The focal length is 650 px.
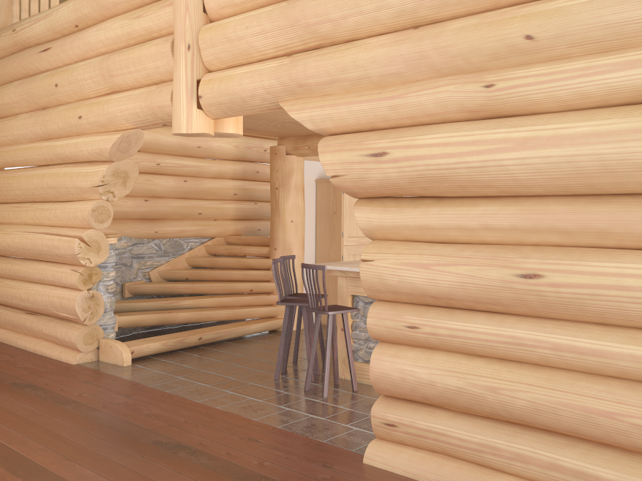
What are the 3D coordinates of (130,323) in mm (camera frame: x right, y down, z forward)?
(-2495, 1088, 8603)

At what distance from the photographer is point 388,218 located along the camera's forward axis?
15.7 ft

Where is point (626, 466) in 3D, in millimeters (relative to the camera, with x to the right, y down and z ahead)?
(1724, 1275, 3660)

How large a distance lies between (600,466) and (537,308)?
961 mm

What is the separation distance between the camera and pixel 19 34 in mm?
8886

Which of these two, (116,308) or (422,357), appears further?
(116,308)

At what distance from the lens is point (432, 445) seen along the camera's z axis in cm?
451

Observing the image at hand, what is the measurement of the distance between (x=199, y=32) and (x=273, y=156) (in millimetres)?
4144

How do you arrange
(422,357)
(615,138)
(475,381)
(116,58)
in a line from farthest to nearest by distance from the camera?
(116,58) > (422,357) > (475,381) > (615,138)

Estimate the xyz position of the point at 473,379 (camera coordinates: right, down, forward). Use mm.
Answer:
(994, 909, 4236)

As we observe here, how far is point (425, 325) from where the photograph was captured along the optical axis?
4506 millimetres

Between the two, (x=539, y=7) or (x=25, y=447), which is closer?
(x=539, y=7)

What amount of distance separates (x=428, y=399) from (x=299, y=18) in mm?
3151

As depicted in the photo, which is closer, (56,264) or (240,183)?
(56,264)

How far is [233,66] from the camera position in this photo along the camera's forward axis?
19.9 ft

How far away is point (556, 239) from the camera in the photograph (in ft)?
13.1

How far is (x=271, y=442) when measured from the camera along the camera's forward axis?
5213 millimetres

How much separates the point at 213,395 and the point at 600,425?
3962 mm

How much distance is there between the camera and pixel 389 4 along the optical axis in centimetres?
468

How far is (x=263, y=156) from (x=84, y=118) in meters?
4.26

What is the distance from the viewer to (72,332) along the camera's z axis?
7.96m

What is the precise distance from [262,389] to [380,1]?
403cm

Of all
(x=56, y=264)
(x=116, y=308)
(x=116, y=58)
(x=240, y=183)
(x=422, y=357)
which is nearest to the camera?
(x=422, y=357)
